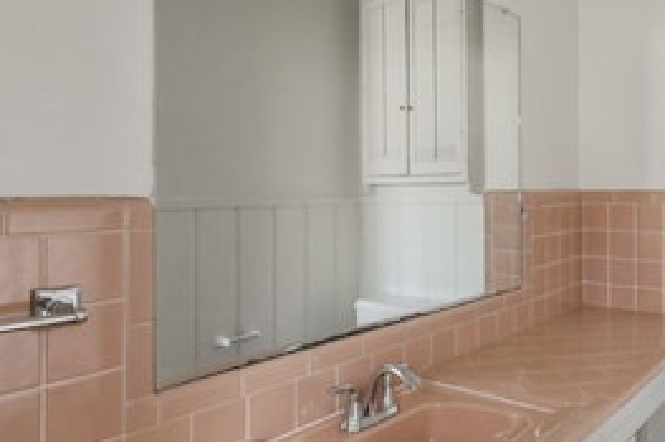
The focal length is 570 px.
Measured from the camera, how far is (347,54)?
1.41 meters

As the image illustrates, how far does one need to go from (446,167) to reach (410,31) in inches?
15.6

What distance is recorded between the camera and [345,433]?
1.23m

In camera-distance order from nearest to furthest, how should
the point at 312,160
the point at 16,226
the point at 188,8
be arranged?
the point at 16,226
the point at 188,8
the point at 312,160

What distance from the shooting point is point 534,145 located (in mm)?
1924

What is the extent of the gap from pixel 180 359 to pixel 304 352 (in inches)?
9.9

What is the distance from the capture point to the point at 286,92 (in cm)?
132

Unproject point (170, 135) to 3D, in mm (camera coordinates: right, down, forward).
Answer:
(-248, -153, 1102)

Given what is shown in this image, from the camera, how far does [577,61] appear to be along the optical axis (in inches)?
83.3

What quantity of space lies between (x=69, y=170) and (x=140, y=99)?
0.15 metres

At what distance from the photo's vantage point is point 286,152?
1.32m

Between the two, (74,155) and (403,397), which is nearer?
(74,155)

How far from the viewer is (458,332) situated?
162cm

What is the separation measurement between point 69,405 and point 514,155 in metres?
1.37

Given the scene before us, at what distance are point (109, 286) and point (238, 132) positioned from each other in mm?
369

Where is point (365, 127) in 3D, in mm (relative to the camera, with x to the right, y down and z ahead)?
(103, -239, 1462)

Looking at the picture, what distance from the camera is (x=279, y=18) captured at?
1.29m

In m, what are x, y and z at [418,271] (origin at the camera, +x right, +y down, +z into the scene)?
(0.25, 0.13, 1.57)

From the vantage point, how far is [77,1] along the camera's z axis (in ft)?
3.26

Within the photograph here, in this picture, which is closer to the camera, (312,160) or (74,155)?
(74,155)

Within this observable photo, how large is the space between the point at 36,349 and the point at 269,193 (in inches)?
19.1

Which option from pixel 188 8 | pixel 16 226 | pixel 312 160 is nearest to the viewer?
pixel 16 226
